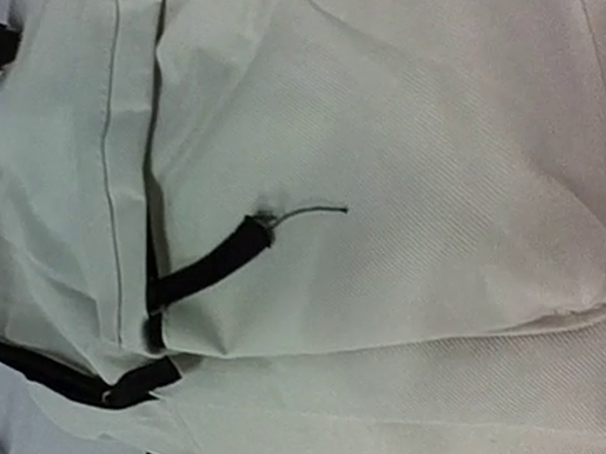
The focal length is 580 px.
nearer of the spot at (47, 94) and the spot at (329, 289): The spot at (329, 289).
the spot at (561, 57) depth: 0.145 meters.
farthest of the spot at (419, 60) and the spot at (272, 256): The spot at (272, 256).
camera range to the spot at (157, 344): 0.200 meters.
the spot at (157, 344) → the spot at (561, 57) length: 0.162 meters.
